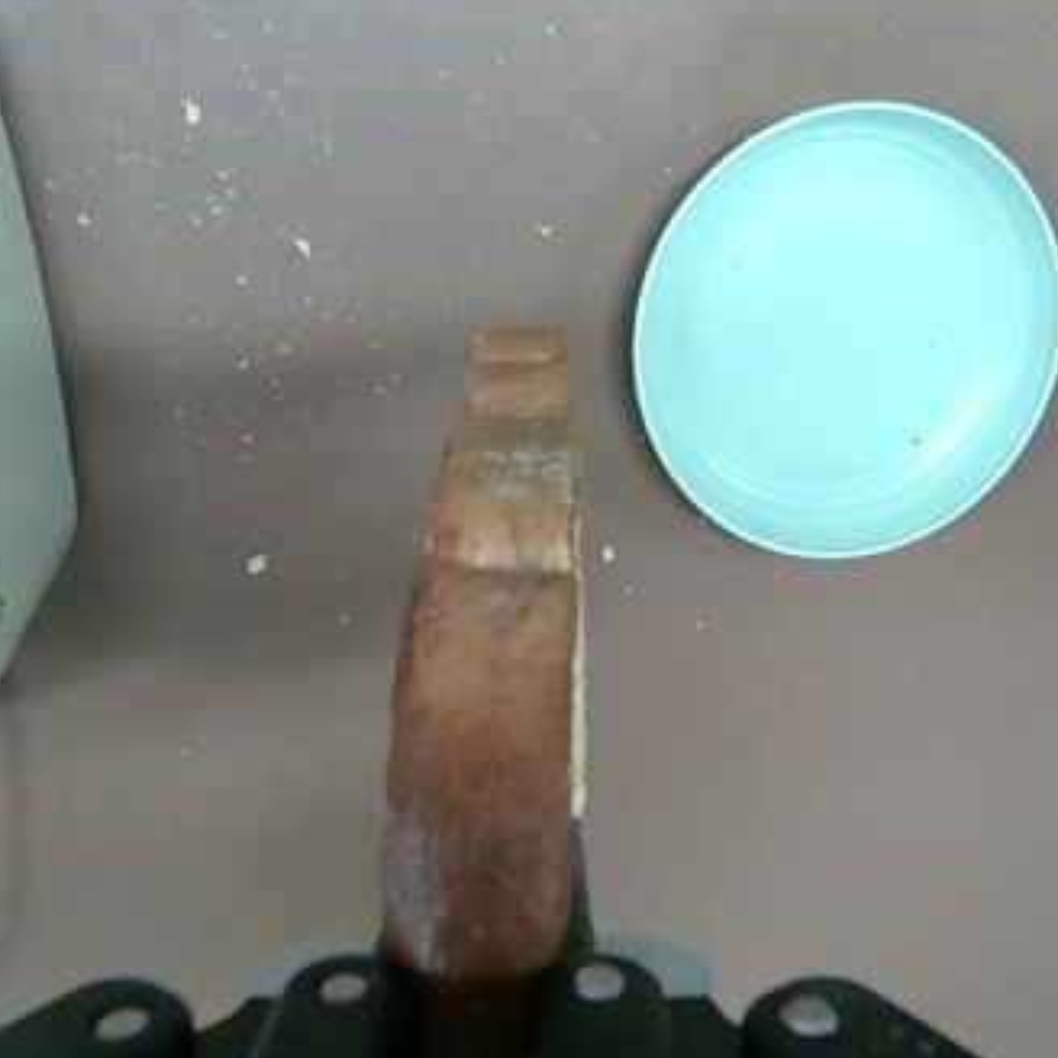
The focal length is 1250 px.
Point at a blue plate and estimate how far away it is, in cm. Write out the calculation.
Location: (849, 301)
Endpoints: (848, 104), (848, 556)
Apparent size = 556 - 104 = 452 px
True size ≈ 19.8 cm
Distance from the camera = focal length * true size / apparent size = 1250 * 19.8 / 452 = 54.8 cm
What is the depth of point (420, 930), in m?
0.119
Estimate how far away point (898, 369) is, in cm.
56.1
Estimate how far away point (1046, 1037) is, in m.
0.681
